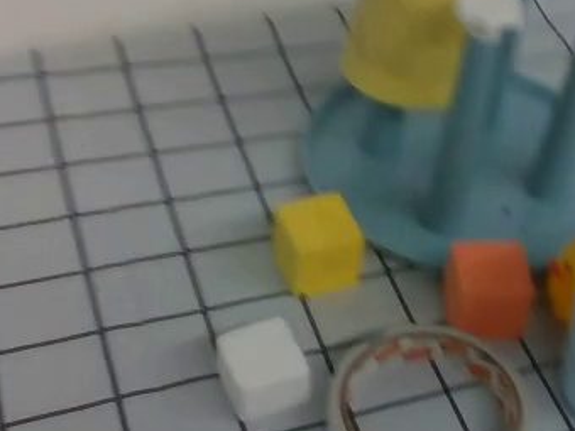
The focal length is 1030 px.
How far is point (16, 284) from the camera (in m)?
0.502
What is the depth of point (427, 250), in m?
0.551
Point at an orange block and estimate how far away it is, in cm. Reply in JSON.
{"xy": [489, 278], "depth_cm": 49.6}
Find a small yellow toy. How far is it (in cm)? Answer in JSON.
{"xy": [315, 230], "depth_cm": 50.4}
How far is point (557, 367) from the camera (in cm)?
51.1
